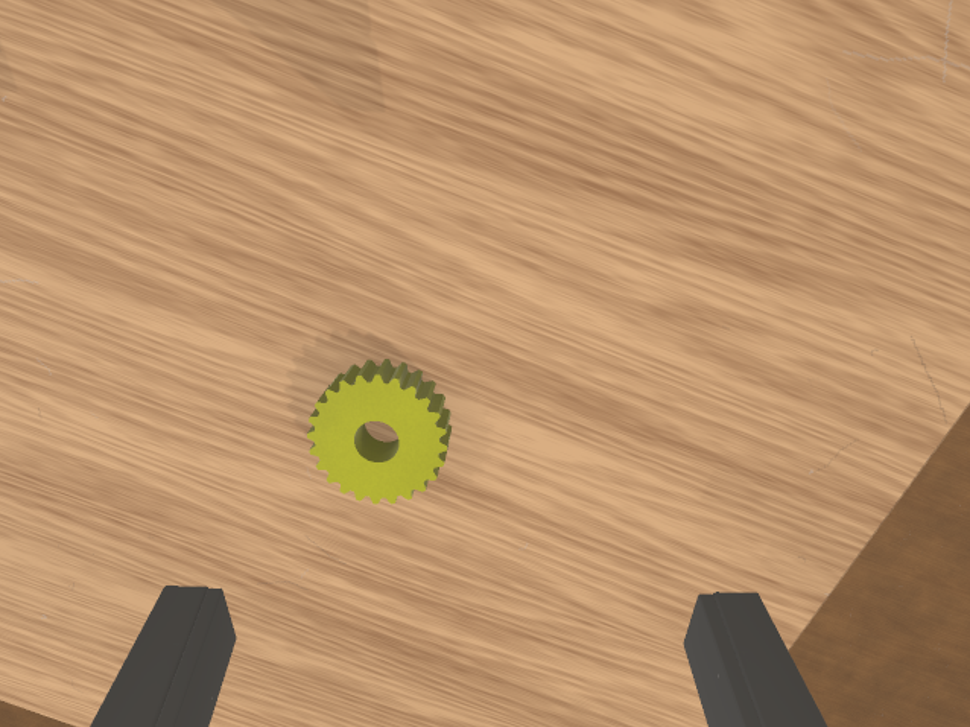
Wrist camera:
the gear ahead of fingertips along the gripper's axis: 9.7 cm
fingertip-nearest of point x=744, y=441, point x=937, y=225: Point x=744, y=441
the gear left/right of gripper: Left
distance from fingertips to point x=202, y=583: 17.4 cm
